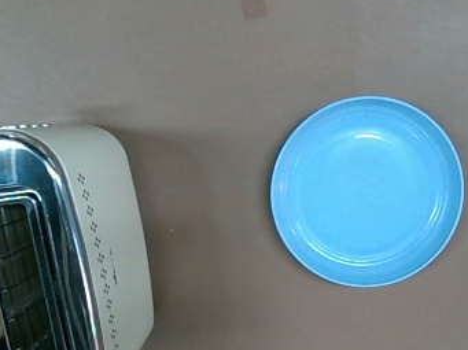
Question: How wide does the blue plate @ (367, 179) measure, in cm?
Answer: 20.0 cm.

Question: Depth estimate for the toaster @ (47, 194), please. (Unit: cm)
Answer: 38.9 cm.

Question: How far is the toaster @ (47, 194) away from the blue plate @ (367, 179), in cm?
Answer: 31.5 cm.

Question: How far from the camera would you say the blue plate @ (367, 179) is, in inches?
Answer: 22.1 in.

